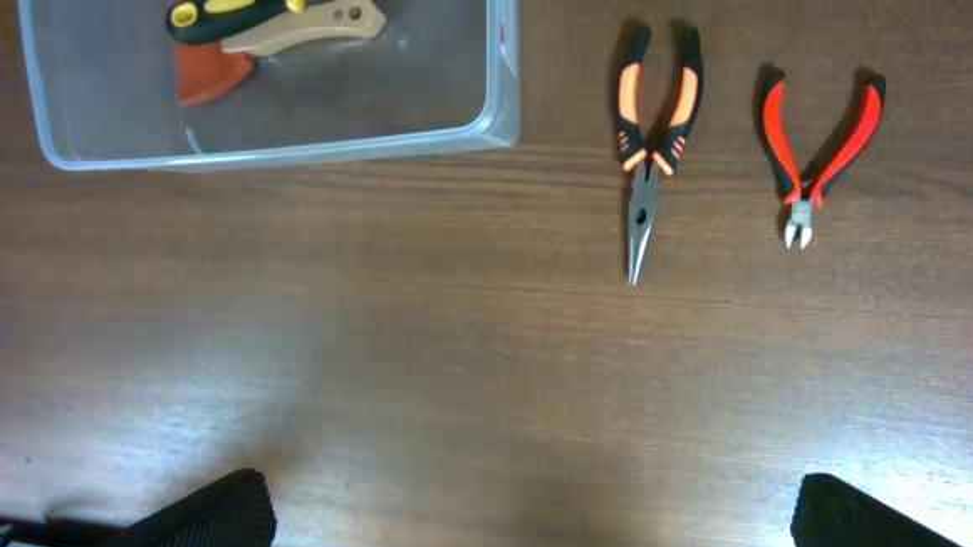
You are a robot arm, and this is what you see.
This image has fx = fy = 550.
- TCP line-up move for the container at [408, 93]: left: 9 cm, then up: 4 cm
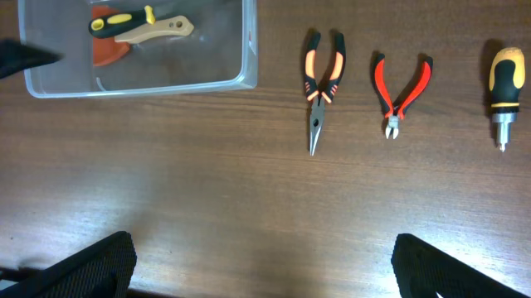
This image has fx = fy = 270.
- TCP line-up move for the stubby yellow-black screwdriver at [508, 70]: right: 28 cm, then up: 3 cm
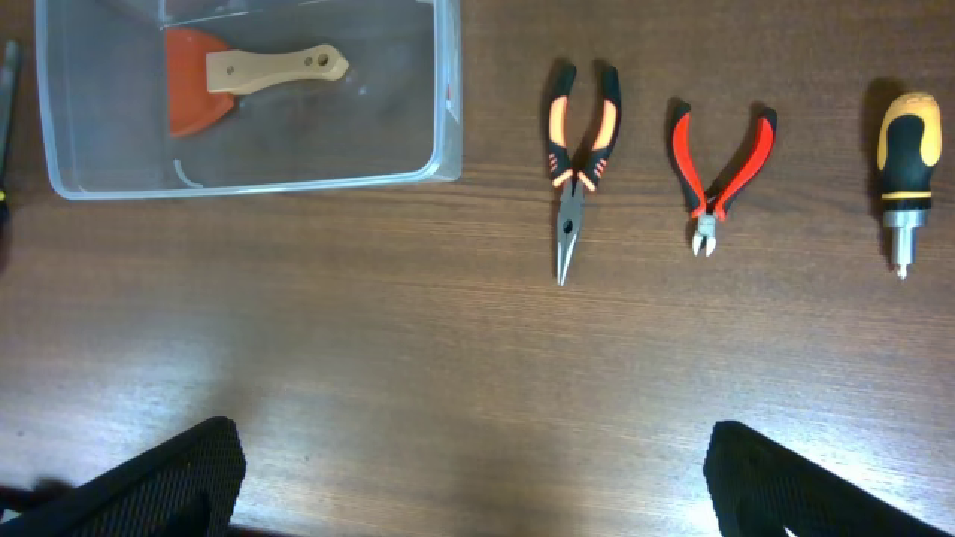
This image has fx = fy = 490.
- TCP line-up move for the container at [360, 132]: left: 10 cm, then up: 0 cm
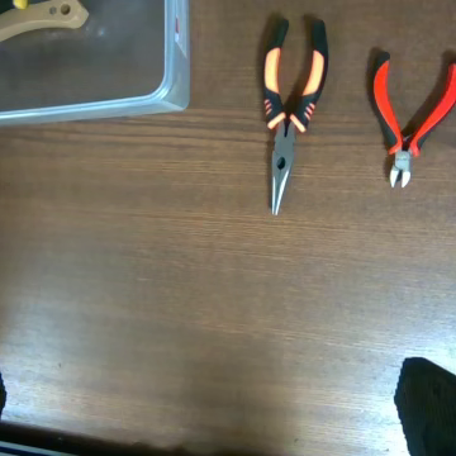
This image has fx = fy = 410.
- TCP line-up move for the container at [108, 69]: left: 9 cm, then up: 5 cm
